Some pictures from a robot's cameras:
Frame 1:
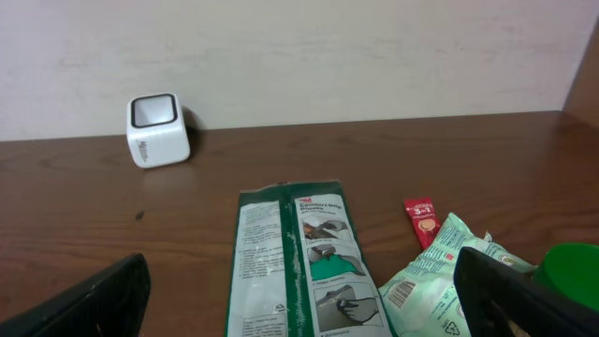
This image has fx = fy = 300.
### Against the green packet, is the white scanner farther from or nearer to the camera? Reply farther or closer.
Farther

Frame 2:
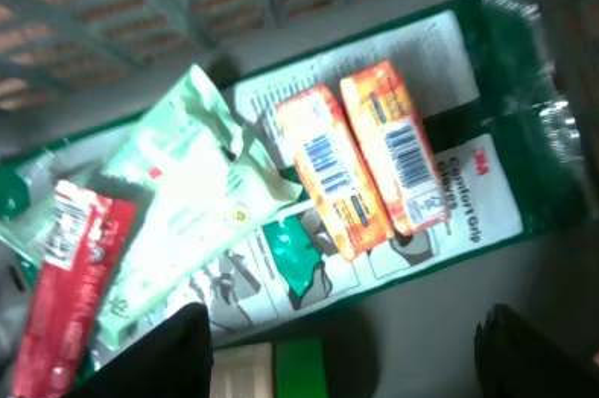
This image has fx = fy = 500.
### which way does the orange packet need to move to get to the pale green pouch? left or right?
Left

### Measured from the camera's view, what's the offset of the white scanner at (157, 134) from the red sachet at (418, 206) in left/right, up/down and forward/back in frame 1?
Left: 14.2 in, up: 3.8 in and forward: 4.0 in

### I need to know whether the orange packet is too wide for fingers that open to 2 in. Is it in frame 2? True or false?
False

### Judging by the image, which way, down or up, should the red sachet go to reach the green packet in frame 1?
Down

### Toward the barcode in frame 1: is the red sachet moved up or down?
Down

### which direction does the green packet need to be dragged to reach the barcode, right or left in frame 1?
Right

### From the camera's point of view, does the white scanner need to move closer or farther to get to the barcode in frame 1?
Closer

